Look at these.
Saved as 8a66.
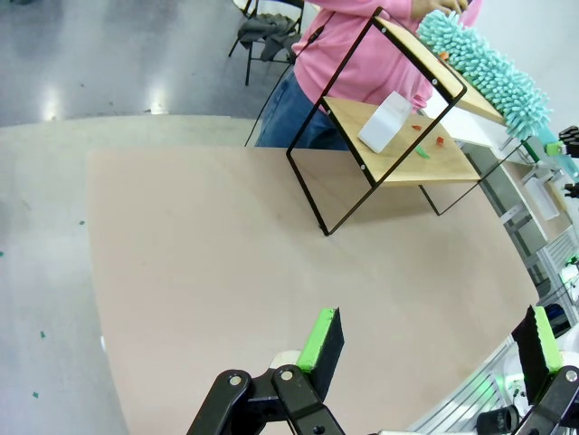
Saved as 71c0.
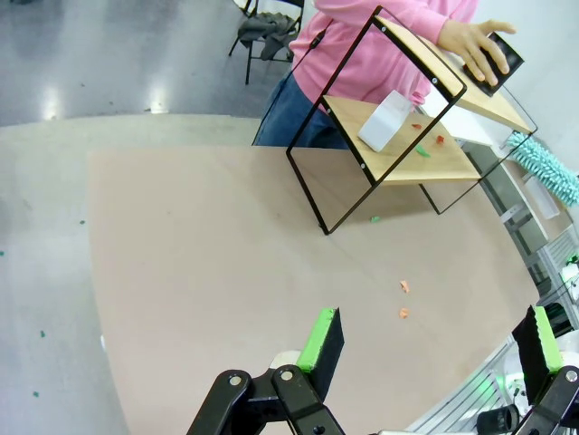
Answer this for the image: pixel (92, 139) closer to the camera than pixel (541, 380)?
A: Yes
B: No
B
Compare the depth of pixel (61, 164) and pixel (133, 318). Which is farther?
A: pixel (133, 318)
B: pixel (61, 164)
B
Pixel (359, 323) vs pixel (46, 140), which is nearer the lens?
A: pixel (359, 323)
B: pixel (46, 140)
A
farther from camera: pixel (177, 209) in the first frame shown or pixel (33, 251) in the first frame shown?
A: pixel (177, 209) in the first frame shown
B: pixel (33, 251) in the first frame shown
B
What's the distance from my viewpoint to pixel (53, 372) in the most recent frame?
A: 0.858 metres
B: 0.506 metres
A
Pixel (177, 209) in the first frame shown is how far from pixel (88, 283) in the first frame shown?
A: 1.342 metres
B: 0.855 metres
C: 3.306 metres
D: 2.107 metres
B
